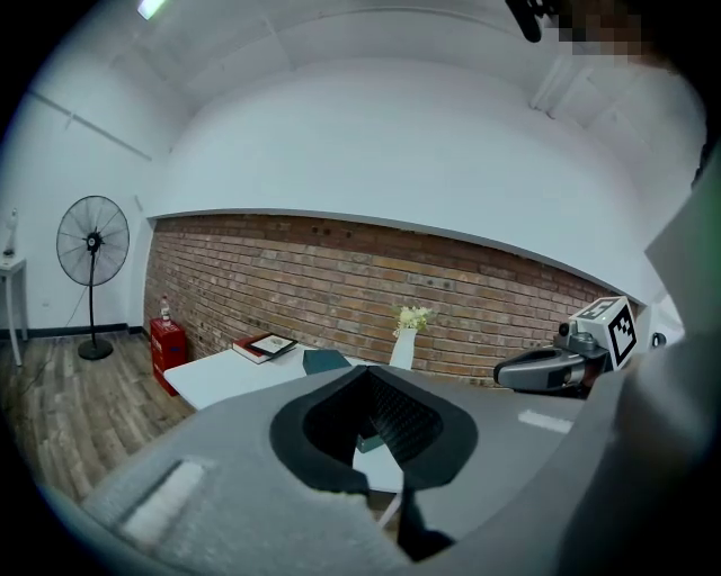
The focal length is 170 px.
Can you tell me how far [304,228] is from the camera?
89.9 centimetres

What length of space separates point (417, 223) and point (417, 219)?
1.5 cm

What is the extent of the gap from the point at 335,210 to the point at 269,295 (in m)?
0.596

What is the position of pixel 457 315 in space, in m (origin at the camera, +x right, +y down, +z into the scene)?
(0.470, 0.155, 0.778)

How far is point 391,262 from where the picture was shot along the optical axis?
2.731 feet

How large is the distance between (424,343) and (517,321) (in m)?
0.552

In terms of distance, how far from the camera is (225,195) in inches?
32.70

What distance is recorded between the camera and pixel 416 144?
70.3 centimetres

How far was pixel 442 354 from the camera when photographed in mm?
775

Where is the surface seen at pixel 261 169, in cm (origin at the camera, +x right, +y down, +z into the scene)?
(-59.9, -68.2, 80.3)

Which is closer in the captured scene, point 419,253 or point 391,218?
point 391,218

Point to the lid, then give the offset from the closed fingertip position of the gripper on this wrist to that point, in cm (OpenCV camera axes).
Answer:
[326, 362], offset (-14.6, 23.7, 47.8)

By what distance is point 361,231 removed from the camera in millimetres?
860

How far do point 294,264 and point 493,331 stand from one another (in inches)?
44.45

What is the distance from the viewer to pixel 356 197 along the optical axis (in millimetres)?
725

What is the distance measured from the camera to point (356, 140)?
2.428 ft

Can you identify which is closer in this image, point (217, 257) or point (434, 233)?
point (434, 233)

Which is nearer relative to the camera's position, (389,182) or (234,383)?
(234,383)
